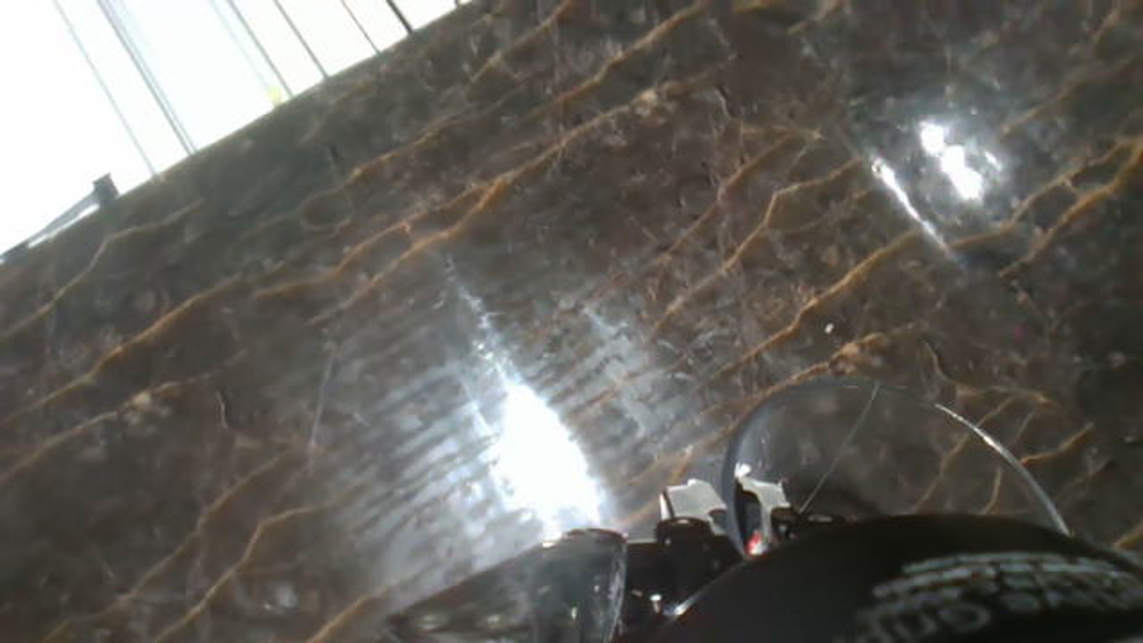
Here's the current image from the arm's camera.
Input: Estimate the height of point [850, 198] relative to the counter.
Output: It's 0.0 inches up.
